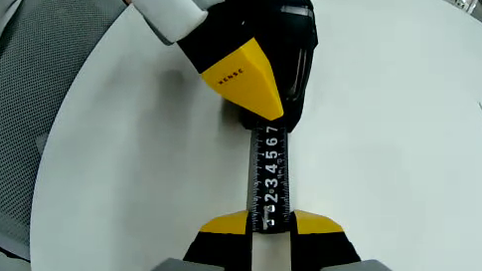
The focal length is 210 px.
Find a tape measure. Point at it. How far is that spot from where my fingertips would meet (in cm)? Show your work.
Where the fingertips would meet: at (279, 209), depth ≈ 12.5 cm
Tape measure: at (270, 164), depth ≈ 12.8 cm
Forward = object depth - fingertip depth = 12.8 - 12.5 = 0.3 cm
Right of the fingertips ≈ -0.5 cm
Down from the fingertips ≈ -3.0 cm
Distance = sqrt(forward^2 + right^2 + down^2) = sqrt(0.3^2 + (-0.5)^2 + (-3.0)^2) = 3.1 cm
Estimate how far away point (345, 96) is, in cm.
18.7
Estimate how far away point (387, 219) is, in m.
0.126
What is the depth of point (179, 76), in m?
0.190
